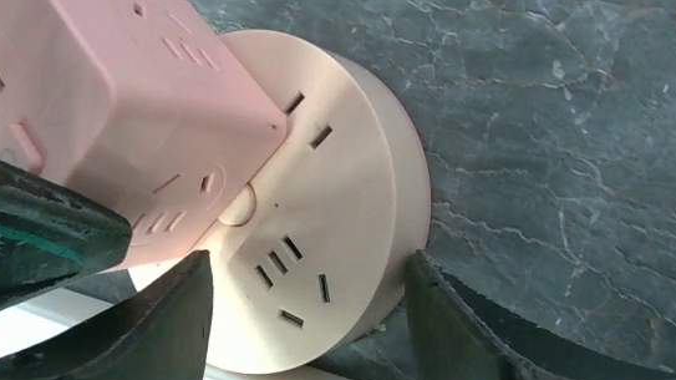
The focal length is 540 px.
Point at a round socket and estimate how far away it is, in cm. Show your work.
Position in the image: (336, 223)
Edge pixels: (302, 364), (332, 52)
Size in the image = sqrt((332 - 302)**2 + (364 - 52)**2) = 313 px
Physical size ~ 8.3 cm
Depth = focal length * physical size / size in the image = 540 * 8.3 / 313 = 14.3 cm
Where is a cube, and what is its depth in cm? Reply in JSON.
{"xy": [87, 112], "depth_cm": 9.8}
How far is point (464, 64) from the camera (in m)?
0.15
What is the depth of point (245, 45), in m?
0.15
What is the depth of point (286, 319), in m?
0.15
